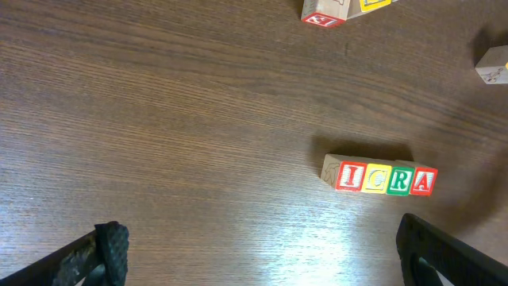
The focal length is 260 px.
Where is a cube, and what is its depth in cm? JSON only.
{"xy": [425, 173], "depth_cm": 27.2}
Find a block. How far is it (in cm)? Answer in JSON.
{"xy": [490, 67], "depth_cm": 28.4}
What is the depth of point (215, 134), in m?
0.239
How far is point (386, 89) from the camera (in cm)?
27.4
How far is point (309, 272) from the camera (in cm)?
30.0
